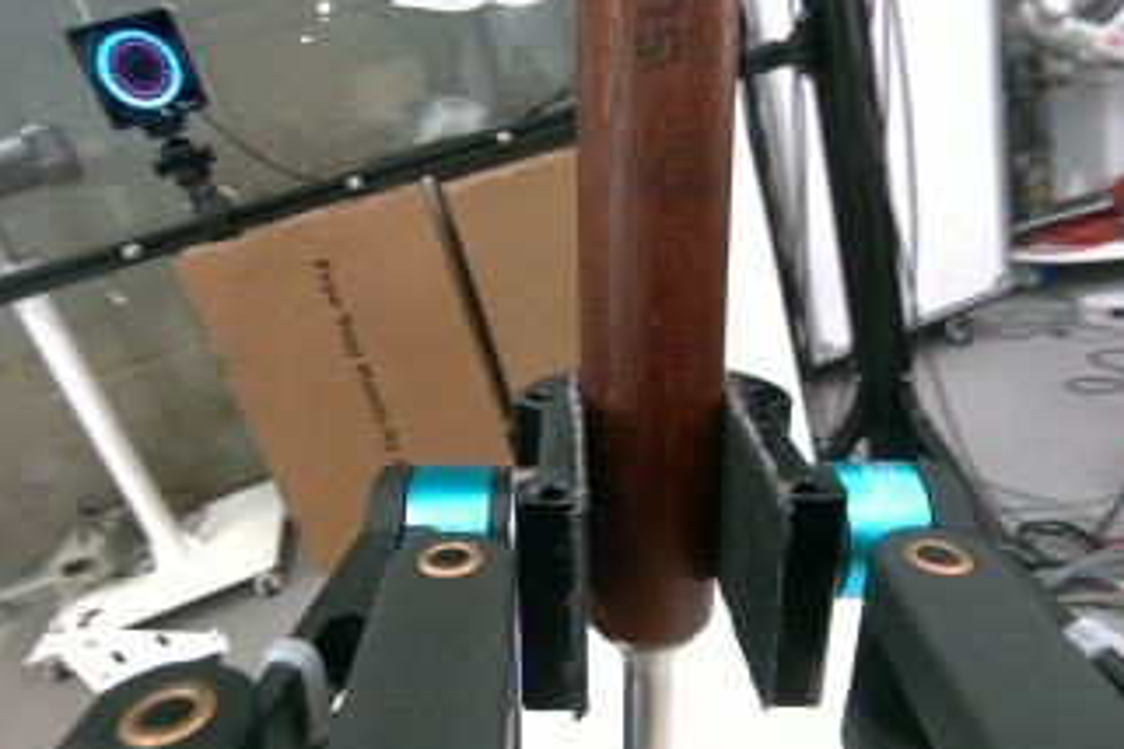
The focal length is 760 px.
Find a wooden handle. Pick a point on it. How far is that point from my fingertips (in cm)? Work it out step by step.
Where the fingertips would meet: pixel (626, 453), depth ≈ 11.2 cm
Wooden handle: pixel (656, 33), depth ≈ 8.4 cm
Ahead = object depth − fingertip depth = 8.4 − 11.2 = -2.8 cm
Right of the fingertips ≈ 0.1 cm
Down from the fingertips ≈ -4.8 cm
Total distance = √(ahead² + right² + down²) = √((-2.8)² + 0.1² + (-4.8)²) = 5.6 cm
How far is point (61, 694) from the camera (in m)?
2.01
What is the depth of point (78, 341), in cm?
235.5
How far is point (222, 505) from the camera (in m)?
2.58
